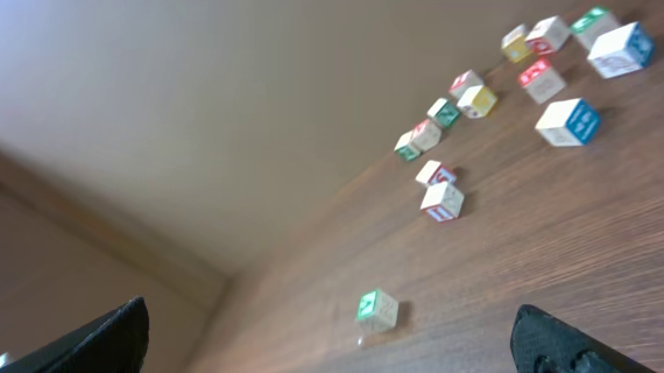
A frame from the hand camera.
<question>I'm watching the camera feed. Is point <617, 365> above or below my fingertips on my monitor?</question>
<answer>below</answer>
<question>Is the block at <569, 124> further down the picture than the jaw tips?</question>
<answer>no</answer>
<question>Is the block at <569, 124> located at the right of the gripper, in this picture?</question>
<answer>yes</answer>
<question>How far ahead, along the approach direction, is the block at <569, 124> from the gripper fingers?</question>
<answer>23.8 cm</answer>
